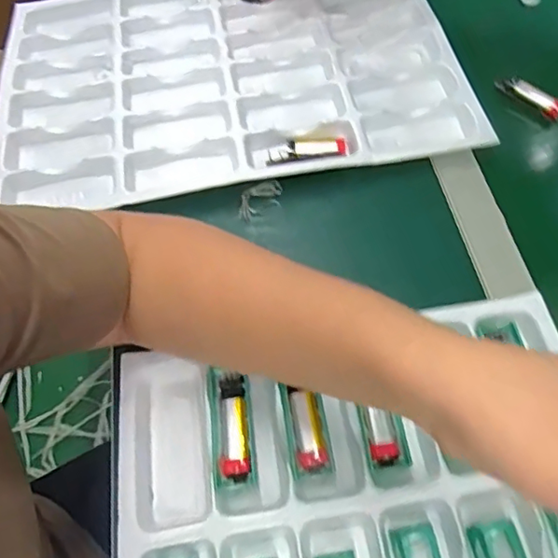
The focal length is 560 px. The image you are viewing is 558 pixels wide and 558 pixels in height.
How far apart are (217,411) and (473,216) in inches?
11.27

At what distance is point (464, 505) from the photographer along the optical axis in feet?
1.262

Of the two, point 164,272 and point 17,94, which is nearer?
point 164,272

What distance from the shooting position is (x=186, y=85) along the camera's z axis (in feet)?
1.879

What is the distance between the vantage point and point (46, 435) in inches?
46.87

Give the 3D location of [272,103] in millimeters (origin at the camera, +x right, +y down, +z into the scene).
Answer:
(-7, -182, 554)

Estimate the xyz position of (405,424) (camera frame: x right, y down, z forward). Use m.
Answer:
(0.084, 0.094, 0.395)

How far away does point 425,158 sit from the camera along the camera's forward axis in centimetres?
49.5

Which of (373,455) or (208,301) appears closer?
(208,301)

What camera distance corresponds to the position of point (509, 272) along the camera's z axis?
516 millimetres

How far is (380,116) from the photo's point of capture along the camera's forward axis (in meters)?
0.529

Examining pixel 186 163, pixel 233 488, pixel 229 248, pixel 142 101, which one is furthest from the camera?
pixel 142 101

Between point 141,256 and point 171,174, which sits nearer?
point 141,256

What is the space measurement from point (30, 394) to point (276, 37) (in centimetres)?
96.9

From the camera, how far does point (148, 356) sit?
42.2 centimetres

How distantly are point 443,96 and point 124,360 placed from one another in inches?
14.90

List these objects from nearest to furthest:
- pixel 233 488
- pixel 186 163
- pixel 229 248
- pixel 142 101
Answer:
pixel 229 248, pixel 233 488, pixel 186 163, pixel 142 101

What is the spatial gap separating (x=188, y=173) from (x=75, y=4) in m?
0.286

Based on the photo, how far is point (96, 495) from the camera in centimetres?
54.2

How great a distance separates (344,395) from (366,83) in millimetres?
357

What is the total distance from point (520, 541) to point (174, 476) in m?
0.224

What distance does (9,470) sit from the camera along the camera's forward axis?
32.0 centimetres

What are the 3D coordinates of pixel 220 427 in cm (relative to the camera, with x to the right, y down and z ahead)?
(-4.0, 9.9, 40.3)
